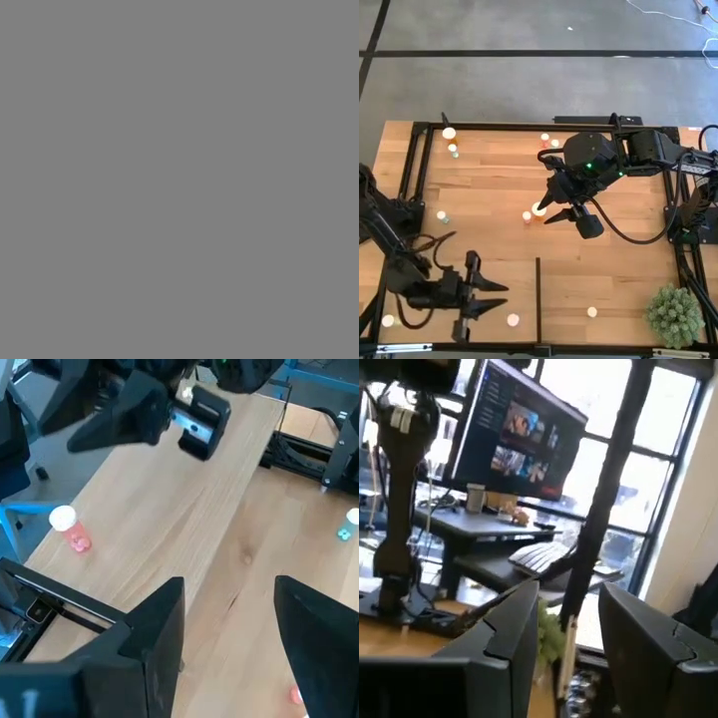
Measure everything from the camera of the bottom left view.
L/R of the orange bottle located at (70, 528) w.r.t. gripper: Left.
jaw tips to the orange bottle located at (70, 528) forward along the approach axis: 22.5 centimeters.
